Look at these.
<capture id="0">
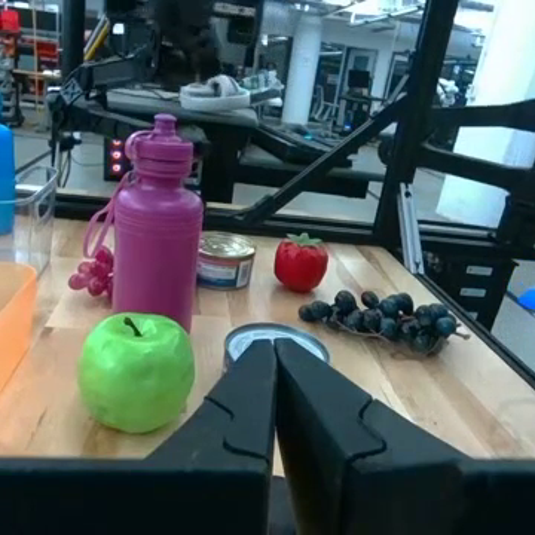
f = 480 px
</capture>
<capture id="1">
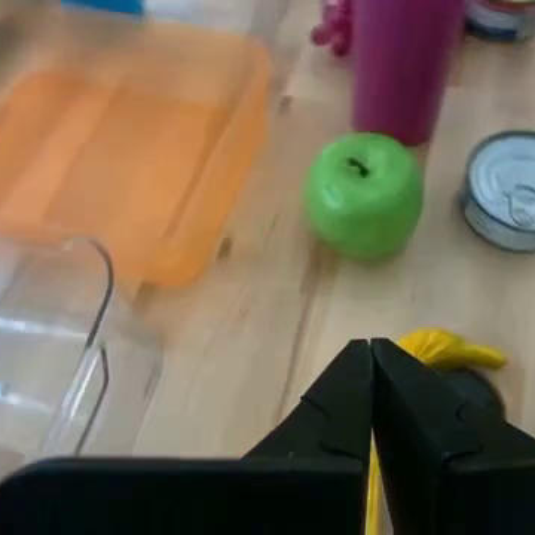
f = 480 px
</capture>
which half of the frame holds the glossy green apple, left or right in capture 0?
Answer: left
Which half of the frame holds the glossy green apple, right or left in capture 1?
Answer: right
